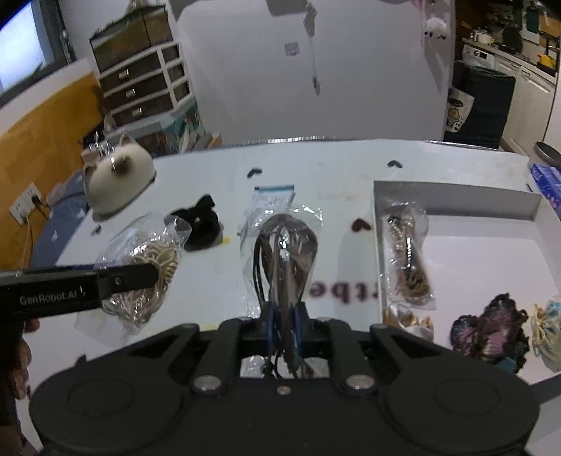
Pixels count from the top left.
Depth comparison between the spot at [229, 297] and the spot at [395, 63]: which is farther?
It's the spot at [395, 63].
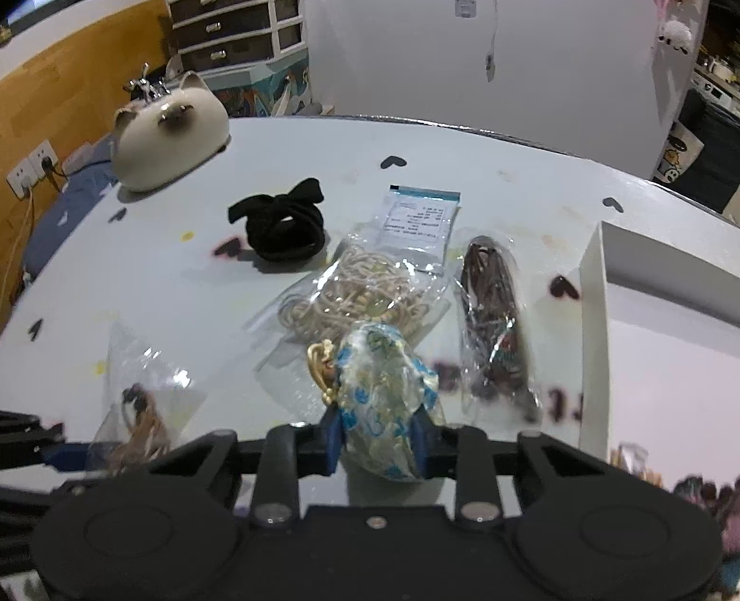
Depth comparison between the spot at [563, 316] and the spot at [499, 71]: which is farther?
It's the spot at [499, 71].
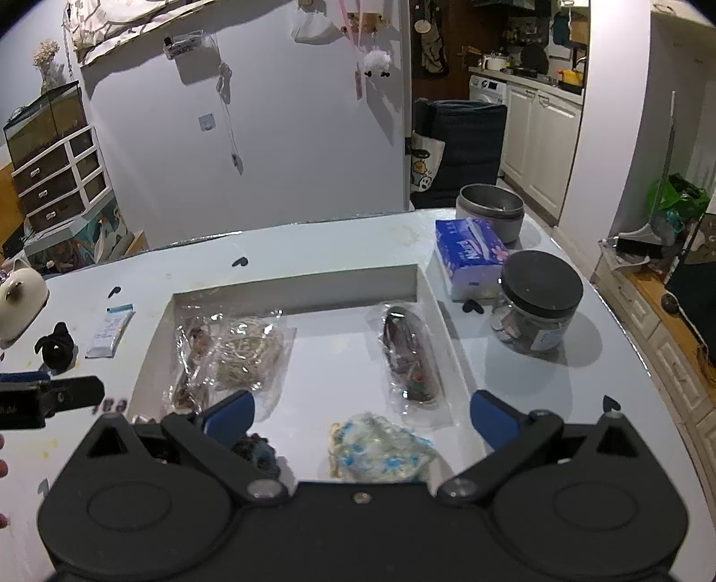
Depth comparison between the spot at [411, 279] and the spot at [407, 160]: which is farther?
It's the spot at [407, 160].
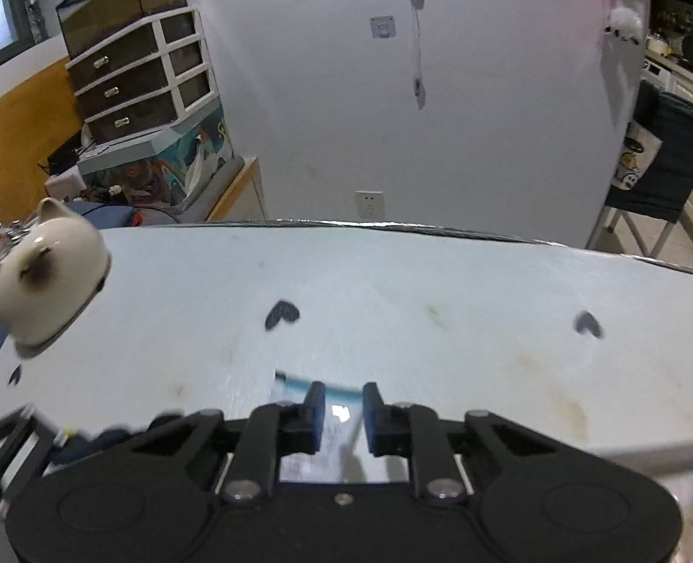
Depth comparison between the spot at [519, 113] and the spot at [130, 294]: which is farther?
It's the spot at [519, 113].
